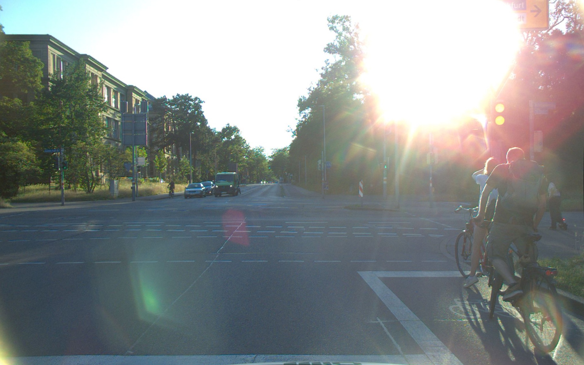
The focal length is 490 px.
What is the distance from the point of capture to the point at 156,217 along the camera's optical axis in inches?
808

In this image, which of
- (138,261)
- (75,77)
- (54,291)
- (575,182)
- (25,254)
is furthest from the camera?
(75,77)

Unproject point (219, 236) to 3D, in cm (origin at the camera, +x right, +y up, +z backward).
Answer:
(-211, -149, -1342)

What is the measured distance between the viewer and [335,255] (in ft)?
33.2

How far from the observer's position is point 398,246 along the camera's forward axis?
11.4 m

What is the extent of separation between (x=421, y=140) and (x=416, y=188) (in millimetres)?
4081

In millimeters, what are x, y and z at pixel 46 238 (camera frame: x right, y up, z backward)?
(-7077, -1581, -13883)

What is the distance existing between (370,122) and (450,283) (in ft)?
121

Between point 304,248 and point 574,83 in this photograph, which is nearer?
point 304,248

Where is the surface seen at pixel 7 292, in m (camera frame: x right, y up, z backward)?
(-4.02, -1.50, -6.84)

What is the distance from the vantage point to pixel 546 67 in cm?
3704

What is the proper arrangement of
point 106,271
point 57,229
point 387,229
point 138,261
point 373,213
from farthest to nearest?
point 373,213 → point 57,229 → point 387,229 → point 138,261 → point 106,271

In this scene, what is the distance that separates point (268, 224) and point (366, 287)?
10.4m

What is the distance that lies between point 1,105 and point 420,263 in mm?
47575

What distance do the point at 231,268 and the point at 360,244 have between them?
4147mm

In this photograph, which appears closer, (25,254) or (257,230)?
(25,254)

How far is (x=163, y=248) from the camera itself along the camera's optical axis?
36.8 ft

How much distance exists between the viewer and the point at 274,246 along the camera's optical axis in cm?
1151

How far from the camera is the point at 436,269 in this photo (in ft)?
28.2

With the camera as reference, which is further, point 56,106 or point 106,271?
point 56,106

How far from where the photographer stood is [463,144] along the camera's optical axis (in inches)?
1671

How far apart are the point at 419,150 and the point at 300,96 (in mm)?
15653

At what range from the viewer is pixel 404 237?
42.6 ft
